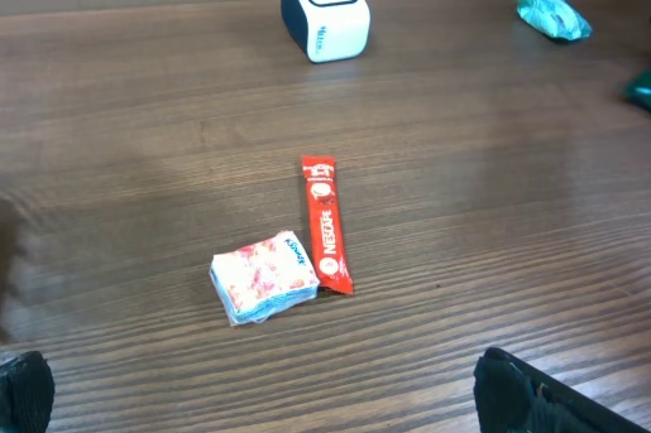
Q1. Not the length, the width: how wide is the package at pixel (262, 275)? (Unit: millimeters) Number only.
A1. 71

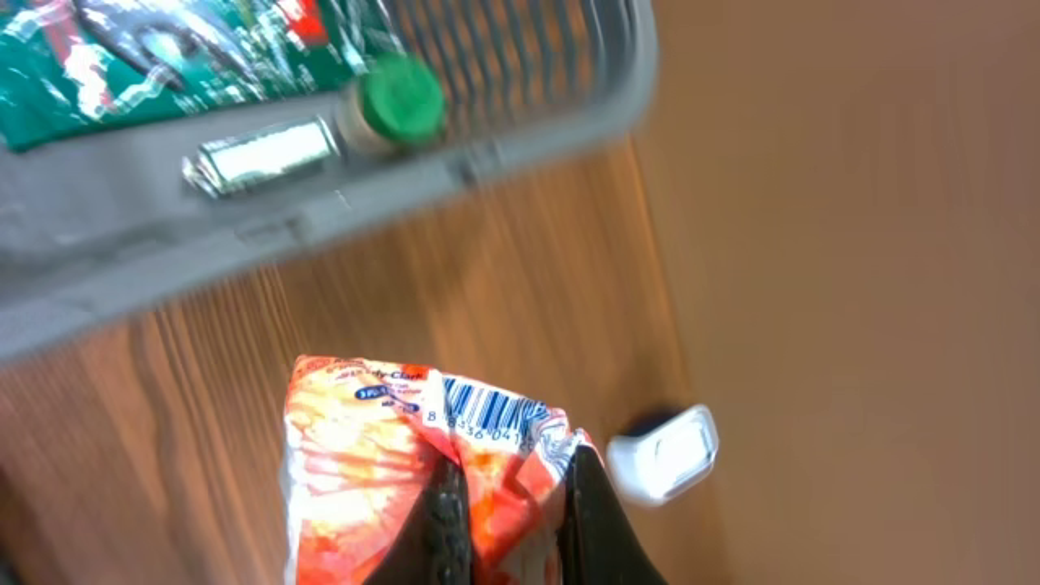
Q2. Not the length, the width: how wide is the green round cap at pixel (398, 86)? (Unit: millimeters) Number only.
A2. 66

